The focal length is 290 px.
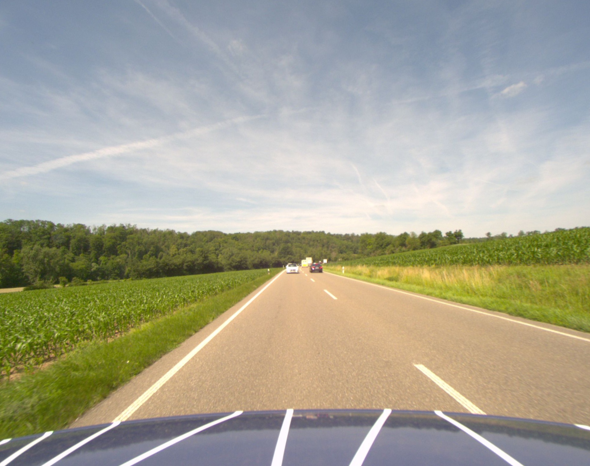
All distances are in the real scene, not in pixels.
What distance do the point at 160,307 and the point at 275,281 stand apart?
12.8 meters

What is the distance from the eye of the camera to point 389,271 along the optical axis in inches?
1059

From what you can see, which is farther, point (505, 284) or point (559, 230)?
point (559, 230)

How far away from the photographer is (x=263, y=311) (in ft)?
32.3

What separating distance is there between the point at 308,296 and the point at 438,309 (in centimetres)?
594

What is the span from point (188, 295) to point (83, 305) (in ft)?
19.6

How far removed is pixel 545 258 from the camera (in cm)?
1323

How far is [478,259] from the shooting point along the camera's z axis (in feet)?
58.1

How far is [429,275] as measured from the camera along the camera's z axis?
19123mm

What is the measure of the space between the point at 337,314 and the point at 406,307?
2858mm

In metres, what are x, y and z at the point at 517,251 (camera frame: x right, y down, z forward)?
(13.35, 1.16, 17.46)

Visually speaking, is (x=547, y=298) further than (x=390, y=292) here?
No

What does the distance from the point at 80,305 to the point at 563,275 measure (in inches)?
911

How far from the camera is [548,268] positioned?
11.7 meters

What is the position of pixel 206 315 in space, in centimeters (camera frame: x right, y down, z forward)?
(-272, 255, 863)

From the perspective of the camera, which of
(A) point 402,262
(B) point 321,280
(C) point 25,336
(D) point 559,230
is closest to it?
(C) point 25,336

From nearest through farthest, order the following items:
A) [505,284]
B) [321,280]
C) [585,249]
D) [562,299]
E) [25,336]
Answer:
[25,336] → [562,299] → [505,284] → [585,249] → [321,280]

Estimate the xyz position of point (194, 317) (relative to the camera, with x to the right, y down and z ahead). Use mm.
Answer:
(-3092, 2601, 8605)

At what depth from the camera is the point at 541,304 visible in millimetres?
9223

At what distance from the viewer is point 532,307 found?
928 cm

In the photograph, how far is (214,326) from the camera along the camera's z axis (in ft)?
24.8

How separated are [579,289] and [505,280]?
10.5 ft

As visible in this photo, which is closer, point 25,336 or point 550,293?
point 25,336
